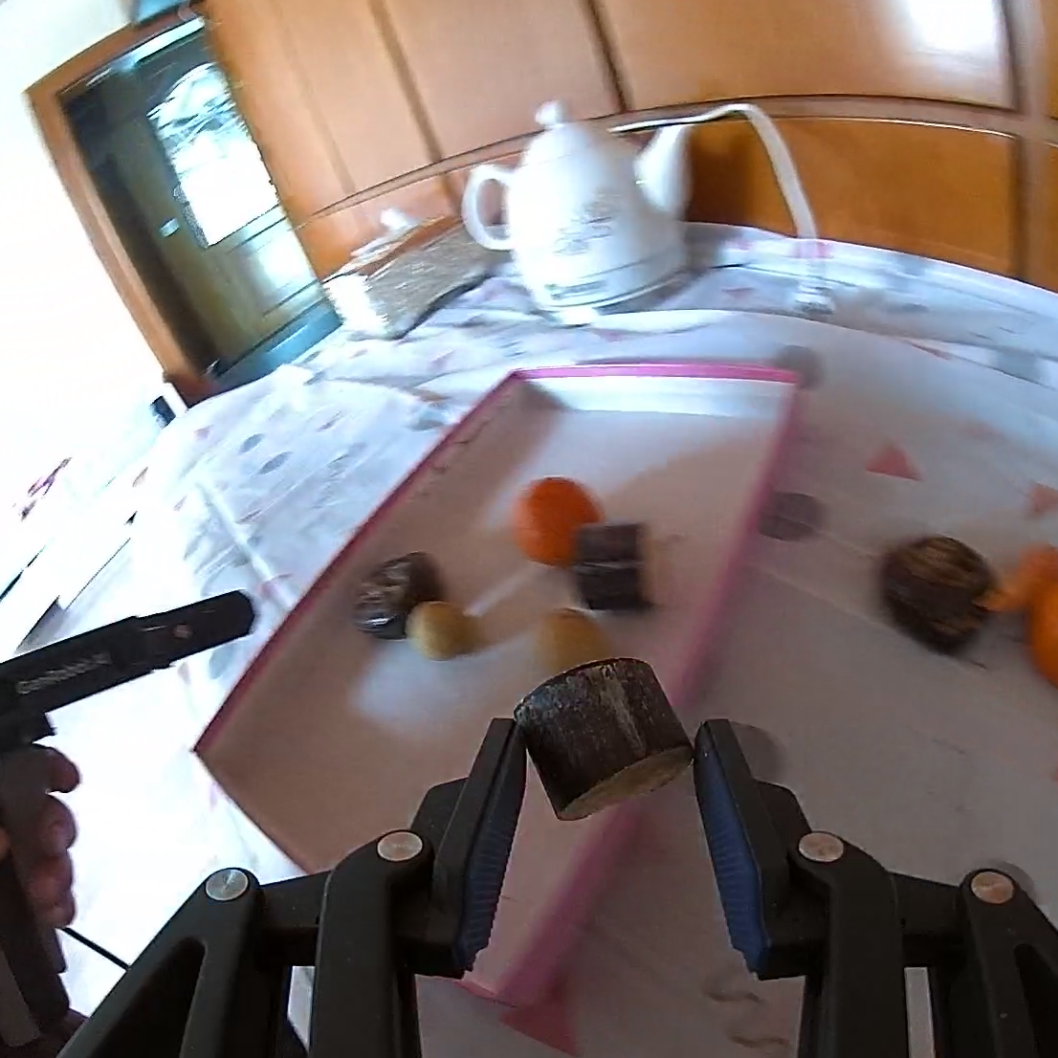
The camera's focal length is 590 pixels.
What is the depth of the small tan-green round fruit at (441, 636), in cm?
24.4
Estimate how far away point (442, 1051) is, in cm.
13.9
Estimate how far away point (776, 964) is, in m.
0.062
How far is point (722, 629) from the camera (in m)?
0.225
